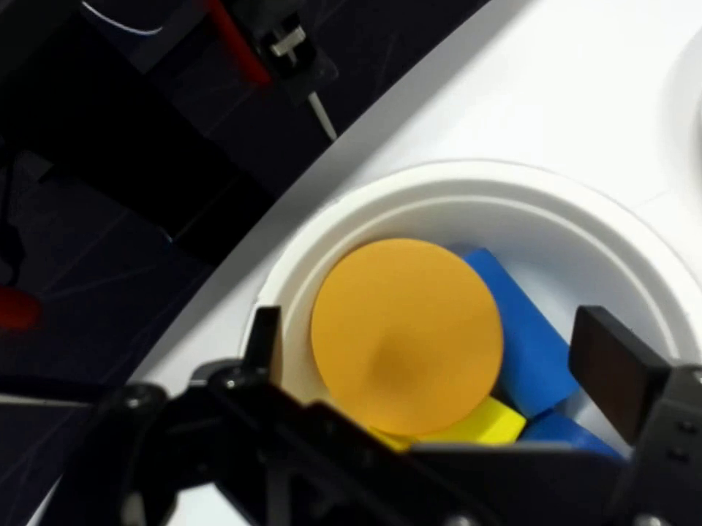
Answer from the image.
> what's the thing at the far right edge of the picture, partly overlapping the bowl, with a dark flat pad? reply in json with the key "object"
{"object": "gripper finger"}
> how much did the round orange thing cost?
i can't tell its price from a photo.
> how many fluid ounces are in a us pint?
16 fluid ounces
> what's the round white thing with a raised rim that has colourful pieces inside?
a white bowl
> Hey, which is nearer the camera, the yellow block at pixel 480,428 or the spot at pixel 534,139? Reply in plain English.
Between the yellow block at pixel 480,428 and the spot at pixel 534,139, the one closer to the camera is the yellow block at pixel 480,428.
